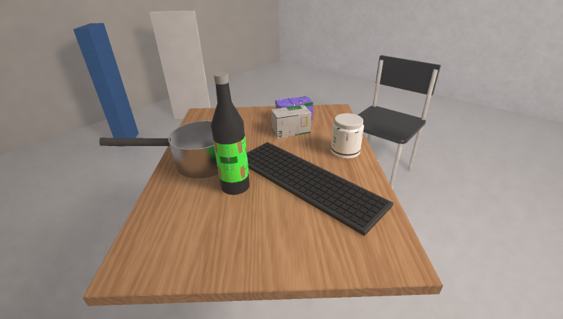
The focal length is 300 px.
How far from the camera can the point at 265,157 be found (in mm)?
894

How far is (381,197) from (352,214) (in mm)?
103

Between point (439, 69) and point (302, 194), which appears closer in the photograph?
point (302, 194)

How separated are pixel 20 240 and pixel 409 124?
8.744ft

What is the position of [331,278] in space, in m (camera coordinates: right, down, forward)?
(0.094, 0.223, 0.568)

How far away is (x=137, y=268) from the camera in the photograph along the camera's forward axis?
0.59 m

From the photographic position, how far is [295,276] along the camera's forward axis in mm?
571

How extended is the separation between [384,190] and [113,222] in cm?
188.9

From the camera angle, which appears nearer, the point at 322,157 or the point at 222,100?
the point at 222,100

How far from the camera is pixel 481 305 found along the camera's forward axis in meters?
1.49

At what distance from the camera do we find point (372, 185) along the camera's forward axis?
79.5 centimetres

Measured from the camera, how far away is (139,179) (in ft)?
7.92

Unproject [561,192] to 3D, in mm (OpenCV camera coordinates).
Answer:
(2025, 238, 2184)

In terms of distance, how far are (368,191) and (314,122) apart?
0.43 m

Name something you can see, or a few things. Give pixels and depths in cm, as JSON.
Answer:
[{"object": "pot", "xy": [184, 139], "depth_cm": 92.0}, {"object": "keyboard", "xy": [319, 187], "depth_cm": 76.6}, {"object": "bottle", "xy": [229, 140], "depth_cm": 68.7}, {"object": "jar", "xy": [346, 135], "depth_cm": 85.5}]

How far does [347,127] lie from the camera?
84.4cm

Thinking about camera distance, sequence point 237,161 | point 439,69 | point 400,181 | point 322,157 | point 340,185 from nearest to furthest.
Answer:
point 237,161
point 340,185
point 322,157
point 439,69
point 400,181

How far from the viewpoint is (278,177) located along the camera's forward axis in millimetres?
804
